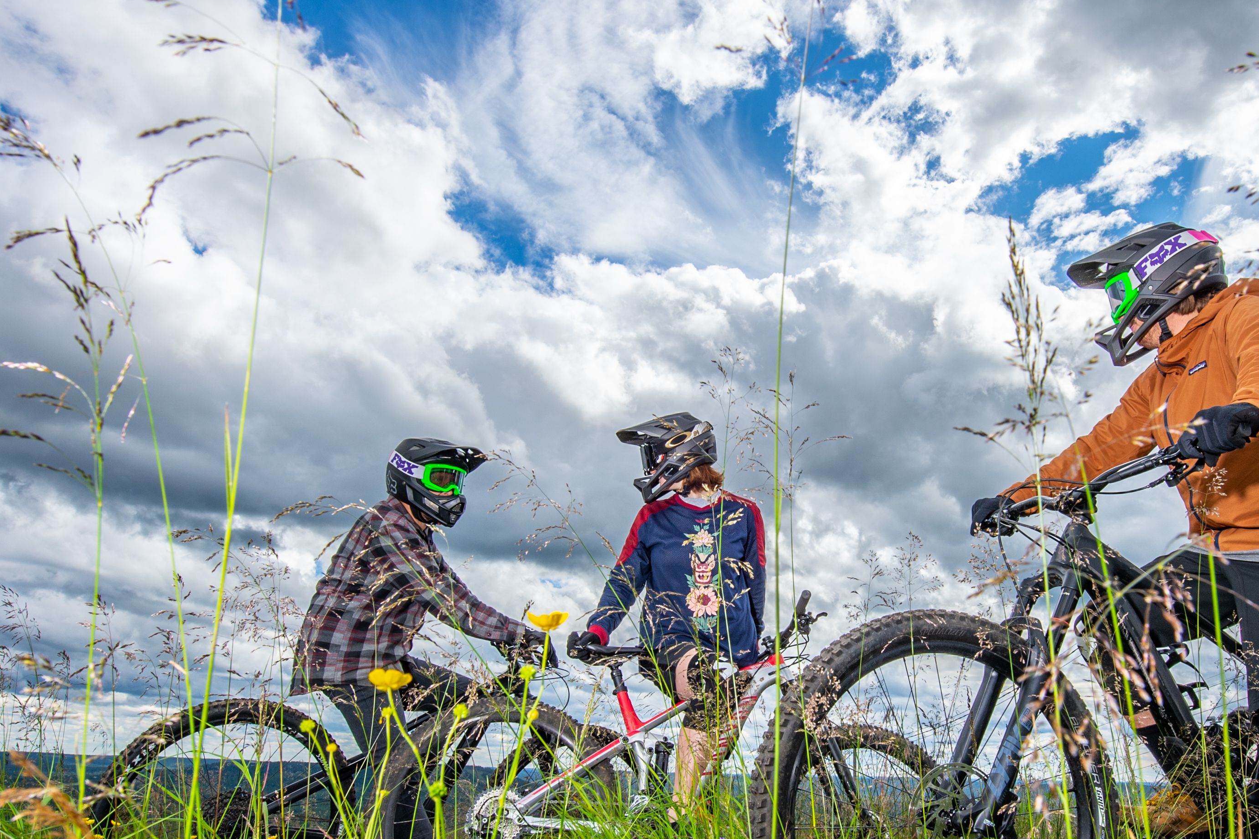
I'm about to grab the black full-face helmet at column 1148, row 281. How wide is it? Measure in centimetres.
21
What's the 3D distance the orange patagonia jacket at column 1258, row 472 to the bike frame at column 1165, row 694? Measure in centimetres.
62
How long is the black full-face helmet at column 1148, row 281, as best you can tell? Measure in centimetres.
37
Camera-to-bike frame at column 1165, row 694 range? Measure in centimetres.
231
